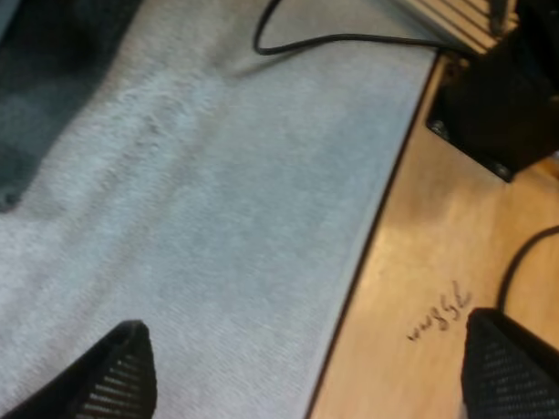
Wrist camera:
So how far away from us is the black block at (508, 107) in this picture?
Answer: That's 39.7 cm.
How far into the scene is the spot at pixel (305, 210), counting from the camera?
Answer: I'd say 37.7 cm.
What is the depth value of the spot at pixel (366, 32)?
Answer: Roughly 46.0 cm from the viewpoint.
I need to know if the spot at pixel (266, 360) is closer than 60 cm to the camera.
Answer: yes
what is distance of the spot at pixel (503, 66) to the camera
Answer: 38.3 cm or so.
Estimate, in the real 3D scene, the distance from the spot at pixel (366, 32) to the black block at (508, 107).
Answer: Roughly 13.3 cm in a straight line.
